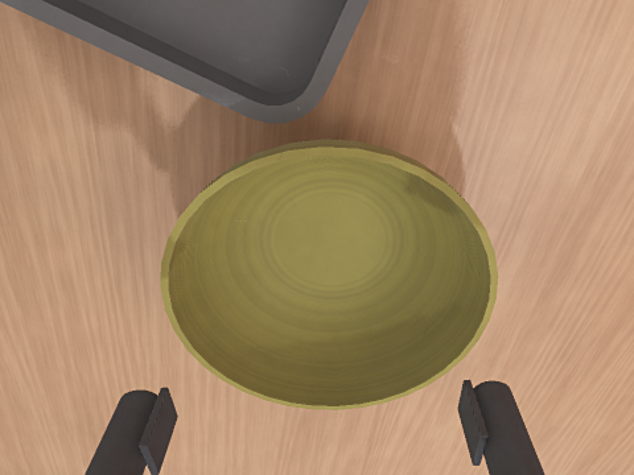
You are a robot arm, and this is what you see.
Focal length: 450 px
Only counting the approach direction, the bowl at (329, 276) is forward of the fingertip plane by 9.4 centimeters.
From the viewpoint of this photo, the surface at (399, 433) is 31.9 centimeters away.
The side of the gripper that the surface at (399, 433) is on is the right.
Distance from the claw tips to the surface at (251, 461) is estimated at 22.9 centimeters.
